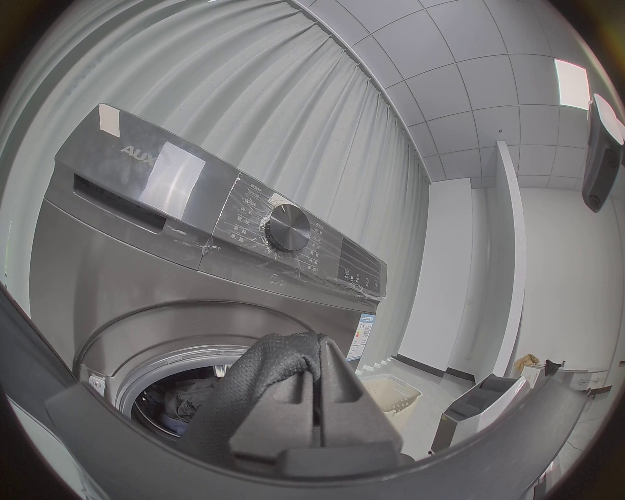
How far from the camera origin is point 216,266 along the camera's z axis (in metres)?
0.169

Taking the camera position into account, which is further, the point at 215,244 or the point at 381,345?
the point at 381,345

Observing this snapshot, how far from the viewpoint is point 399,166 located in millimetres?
1665

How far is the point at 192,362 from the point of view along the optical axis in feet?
0.501

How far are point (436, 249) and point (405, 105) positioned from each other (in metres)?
1.999

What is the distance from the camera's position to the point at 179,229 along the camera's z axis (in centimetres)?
14.1

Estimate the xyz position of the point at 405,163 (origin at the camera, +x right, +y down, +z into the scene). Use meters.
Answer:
(1.141, -1.057, 1.777)

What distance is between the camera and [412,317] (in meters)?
2.053

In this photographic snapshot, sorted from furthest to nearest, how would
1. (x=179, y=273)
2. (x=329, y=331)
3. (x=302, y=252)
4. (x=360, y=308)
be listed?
(x=360, y=308) > (x=329, y=331) > (x=302, y=252) > (x=179, y=273)

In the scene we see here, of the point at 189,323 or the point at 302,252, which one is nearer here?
the point at 189,323

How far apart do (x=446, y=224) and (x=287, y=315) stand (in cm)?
286.7

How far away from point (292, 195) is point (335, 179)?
362 millimetres

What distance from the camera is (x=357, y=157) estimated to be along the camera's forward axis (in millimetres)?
1180

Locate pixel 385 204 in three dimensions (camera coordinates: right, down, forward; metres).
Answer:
(0.676, -0.415, 1.449)

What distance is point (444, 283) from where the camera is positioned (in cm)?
191.7

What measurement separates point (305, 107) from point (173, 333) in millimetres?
1254

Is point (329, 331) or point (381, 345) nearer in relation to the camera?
point (329, 331)

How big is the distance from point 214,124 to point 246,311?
0.852m

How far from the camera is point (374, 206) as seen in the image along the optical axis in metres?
1.330

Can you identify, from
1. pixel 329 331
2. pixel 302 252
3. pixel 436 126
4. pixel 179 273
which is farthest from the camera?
pixel 436 126

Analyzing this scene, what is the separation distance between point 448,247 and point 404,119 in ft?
6.113

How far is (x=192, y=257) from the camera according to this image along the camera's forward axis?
15.3 centimetres

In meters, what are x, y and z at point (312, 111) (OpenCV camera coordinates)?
(0.001, -0.910, 0.916)
